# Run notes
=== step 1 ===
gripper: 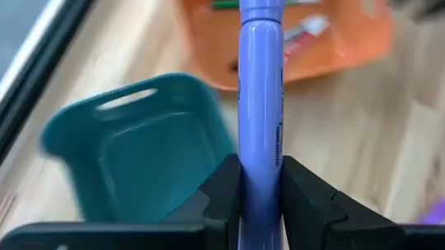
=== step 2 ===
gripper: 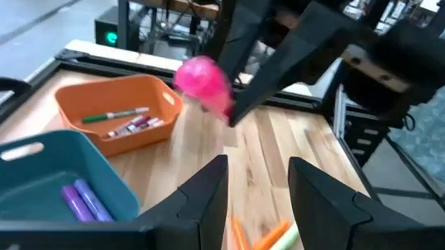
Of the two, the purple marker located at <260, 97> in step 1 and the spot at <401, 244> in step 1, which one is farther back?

The purple marker located at <260, 97> in step 1

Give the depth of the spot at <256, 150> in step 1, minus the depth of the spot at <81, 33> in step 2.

-295.7 cm

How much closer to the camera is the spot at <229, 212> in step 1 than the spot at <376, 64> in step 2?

9.2 cm

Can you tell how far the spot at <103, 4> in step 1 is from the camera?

31.7 cm

